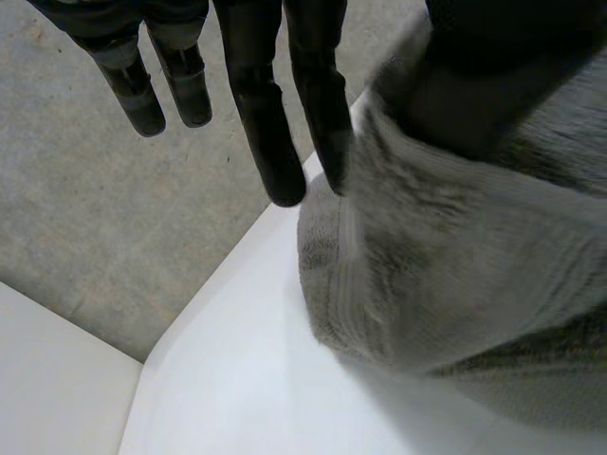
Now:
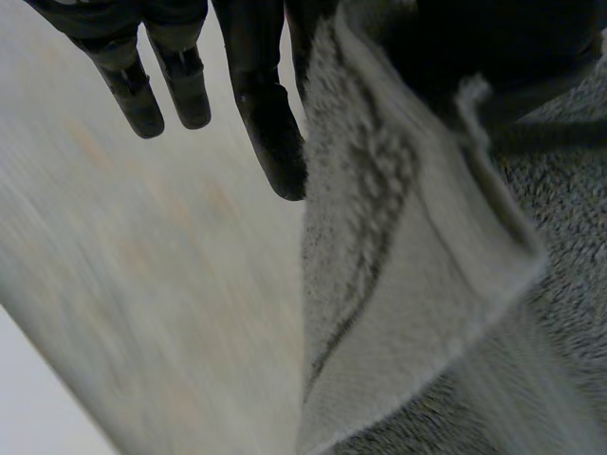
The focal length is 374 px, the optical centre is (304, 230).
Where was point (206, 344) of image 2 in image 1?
[72, 185]
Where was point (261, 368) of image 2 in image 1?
[132, 197]
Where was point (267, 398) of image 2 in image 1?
[146, 222]
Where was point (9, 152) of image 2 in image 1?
out of view
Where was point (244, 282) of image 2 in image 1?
[92, 119]
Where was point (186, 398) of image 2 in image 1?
[68, 236]
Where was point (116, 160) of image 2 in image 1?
out of view
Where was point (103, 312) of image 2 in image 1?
out of view
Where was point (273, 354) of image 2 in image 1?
[141, 183]
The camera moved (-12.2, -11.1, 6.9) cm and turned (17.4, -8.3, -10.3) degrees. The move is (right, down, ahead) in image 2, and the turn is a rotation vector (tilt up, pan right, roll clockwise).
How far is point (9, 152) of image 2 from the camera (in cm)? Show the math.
In image 1: out of view, so can't triangulate
Depth by eye ≈ 52.4 cm
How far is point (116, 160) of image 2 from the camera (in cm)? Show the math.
In image 1: out of view, so can't triangulate
Depth by eye ≈ 54.0 cm
